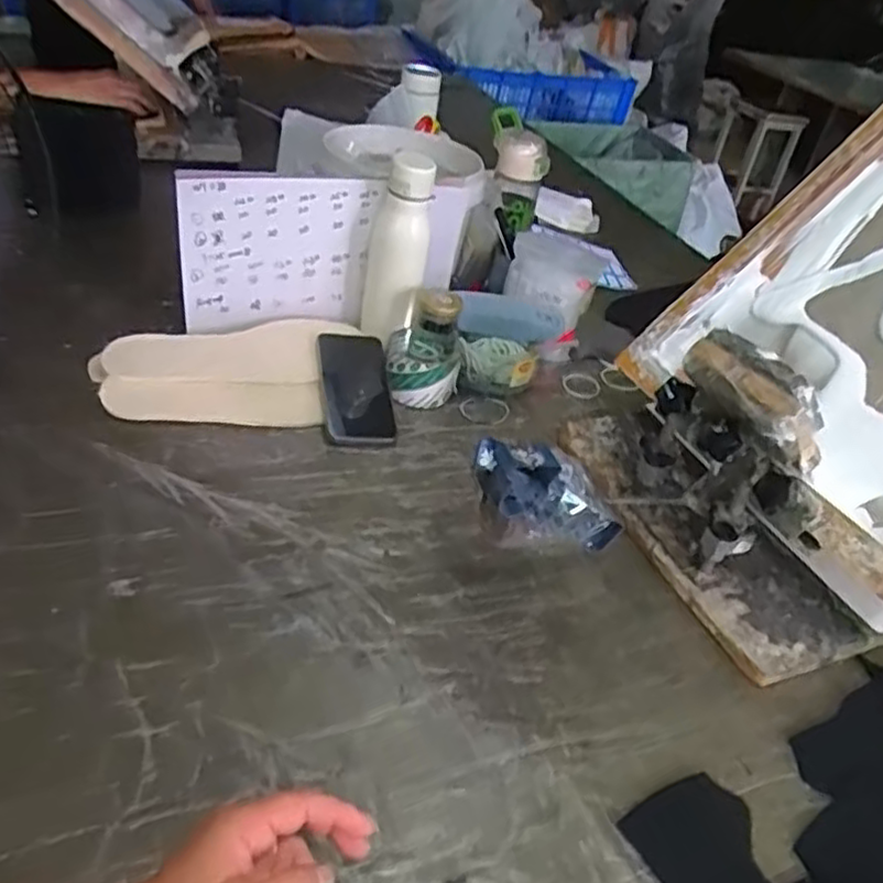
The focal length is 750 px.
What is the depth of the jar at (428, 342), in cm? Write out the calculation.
Edges: (424, 289), (424, 409)
Actual size ≈ 13.7 cm
Apparent size = 409 - 289 = 120 px
Depth = focal length × actual size / apparent size = 750 × 13.7 / 120 = 85.6 cm
